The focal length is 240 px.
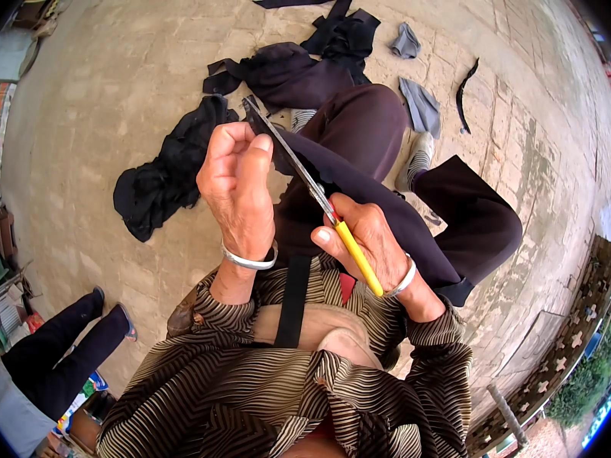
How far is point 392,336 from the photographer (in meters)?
0.33

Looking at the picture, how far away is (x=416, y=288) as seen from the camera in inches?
9.05

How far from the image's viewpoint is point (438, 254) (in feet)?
1.07

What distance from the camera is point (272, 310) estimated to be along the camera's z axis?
328 millimetres

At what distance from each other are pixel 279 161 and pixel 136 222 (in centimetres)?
81.9

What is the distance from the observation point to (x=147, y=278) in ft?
2.72

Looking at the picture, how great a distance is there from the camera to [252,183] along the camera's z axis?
16.3 cm

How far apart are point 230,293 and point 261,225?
0.317 ft

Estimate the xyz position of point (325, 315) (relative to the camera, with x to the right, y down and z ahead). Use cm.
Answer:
(2.8, 11.9, 30.8)

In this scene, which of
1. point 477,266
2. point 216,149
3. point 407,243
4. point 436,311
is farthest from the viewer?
point 477,266

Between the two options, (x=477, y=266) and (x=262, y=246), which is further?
(x=477, y=266)

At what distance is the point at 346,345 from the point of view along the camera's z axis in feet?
0.95

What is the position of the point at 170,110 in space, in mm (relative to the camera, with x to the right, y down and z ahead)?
(-487, -433, 672)

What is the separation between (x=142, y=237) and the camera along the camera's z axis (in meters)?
0.75

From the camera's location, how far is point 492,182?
2.401ft

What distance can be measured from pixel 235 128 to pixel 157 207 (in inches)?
29.01

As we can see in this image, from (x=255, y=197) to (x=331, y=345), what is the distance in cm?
21.8

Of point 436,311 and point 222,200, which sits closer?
point 222,200

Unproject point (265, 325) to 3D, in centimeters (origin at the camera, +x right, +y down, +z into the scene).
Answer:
(-5.7, 14.1, 31.7)

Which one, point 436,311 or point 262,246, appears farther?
point 436,311

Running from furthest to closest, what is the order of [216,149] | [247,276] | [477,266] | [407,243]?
[477,266] → [407,243] → [247,276] → [216,149]

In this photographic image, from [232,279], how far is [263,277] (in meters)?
0.14

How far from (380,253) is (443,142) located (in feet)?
2.41
